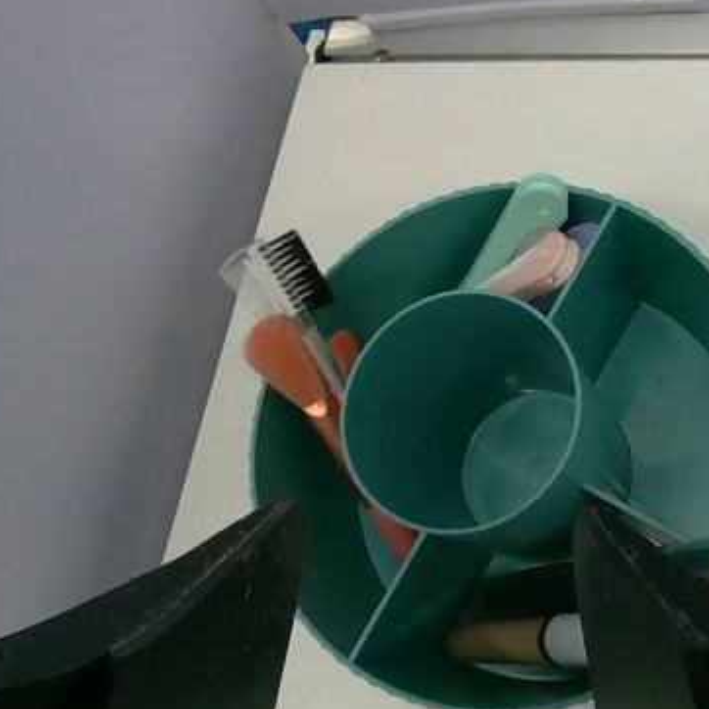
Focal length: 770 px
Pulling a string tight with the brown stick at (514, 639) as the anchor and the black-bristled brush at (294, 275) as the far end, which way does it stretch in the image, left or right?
left
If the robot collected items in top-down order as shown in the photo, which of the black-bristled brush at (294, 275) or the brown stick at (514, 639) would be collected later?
the brown stick
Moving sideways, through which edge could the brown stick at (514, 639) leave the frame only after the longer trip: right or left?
left
